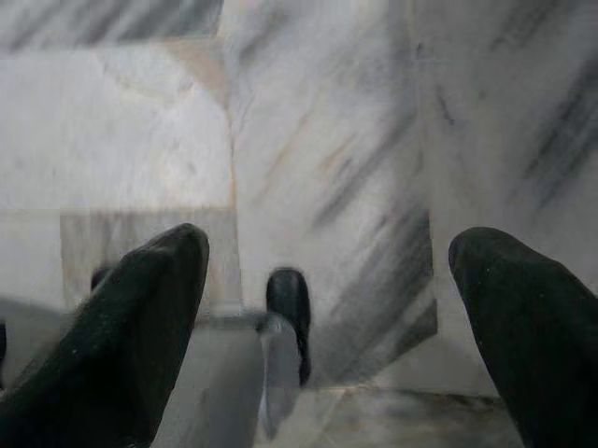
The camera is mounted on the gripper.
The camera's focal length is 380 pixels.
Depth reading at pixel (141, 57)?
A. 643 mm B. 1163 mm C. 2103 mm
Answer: A. 643 mm
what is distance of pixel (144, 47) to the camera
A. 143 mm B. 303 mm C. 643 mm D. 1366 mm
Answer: C. 643 mm
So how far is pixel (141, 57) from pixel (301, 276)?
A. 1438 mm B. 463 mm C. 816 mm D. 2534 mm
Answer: B. 463 mm
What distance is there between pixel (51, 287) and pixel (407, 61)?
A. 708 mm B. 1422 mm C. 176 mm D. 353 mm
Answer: A. 708 mm
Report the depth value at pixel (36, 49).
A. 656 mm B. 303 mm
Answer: A. 656 mm
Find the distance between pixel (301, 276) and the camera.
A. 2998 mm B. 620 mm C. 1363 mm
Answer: B. 620 mm
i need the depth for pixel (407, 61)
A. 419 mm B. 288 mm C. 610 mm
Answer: C. 610 mm
